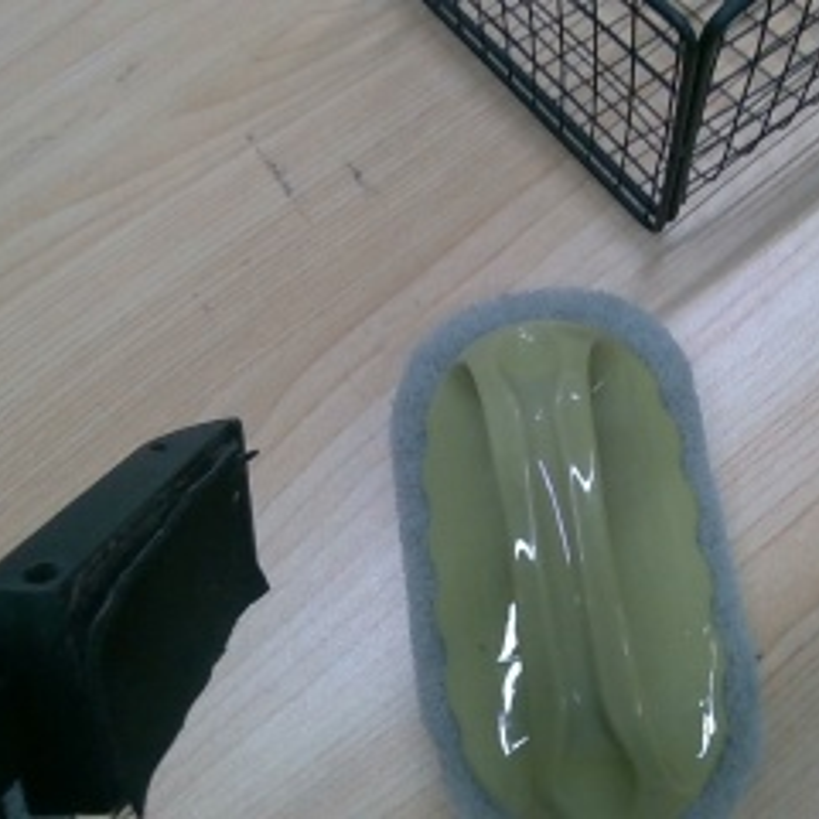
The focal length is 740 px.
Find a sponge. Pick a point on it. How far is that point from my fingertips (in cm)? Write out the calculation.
Where the fingertips would meet: at (551, 459), depth ≈ 11.4 cm
Sponge: at (575, 619), depth ≈ 15.3 cm
Forward = object depth - fingertip depth = 15.3 - 11.4 = 3.9 cm
Right of the fingertips ≈ 0.8 cm
Down from the fingertips ≈ 3.6 cm
Straight-line distance = √(forward² + right² + down²) = √(3.9² + 0.8² + 3.6²) = 5.4 cm
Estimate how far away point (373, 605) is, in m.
0.200
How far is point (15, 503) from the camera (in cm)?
22.2
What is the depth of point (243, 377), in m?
0.223
